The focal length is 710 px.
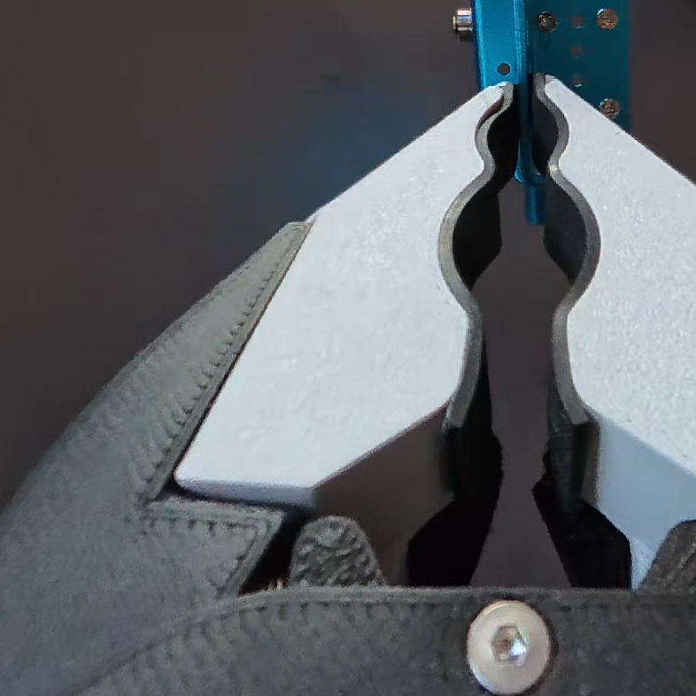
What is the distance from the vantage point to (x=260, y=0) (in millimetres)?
178

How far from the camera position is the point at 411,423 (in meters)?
0.075

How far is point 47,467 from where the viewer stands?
0.267ft

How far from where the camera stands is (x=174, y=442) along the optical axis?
3.14 inches

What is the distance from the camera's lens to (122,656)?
0.208 feet

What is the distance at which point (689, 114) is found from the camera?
256 millimetres

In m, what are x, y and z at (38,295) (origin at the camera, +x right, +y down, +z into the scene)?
(-0.054, -0.013, 0.153)

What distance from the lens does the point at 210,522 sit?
2.88 inches

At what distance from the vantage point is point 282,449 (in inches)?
3.00

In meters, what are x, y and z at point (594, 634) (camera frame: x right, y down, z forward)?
(0.018, 0.020, 0.055)

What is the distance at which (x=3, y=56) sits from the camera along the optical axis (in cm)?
15.3
